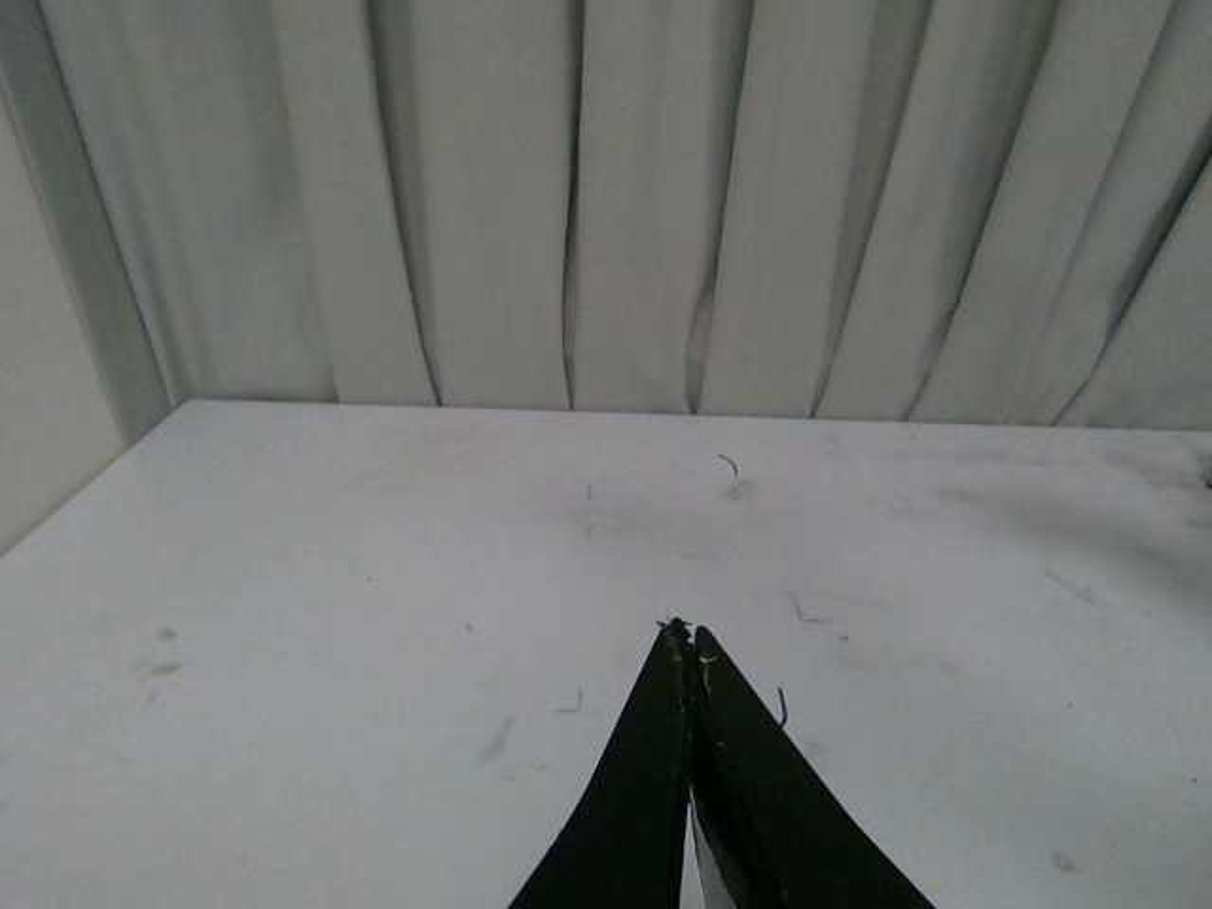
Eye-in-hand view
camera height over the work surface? 330mm.
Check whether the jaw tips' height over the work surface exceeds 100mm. Yes.
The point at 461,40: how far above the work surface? 309mm.
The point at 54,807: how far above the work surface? 0mm.
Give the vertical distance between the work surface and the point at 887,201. 210mm.
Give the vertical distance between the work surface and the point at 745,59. 303mm.
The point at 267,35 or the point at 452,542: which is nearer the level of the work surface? The point at 452,542.
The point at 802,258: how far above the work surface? 163mm.
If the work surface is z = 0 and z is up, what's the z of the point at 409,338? 76mm.
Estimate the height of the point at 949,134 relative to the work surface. 257mm.
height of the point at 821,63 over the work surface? 302mm.
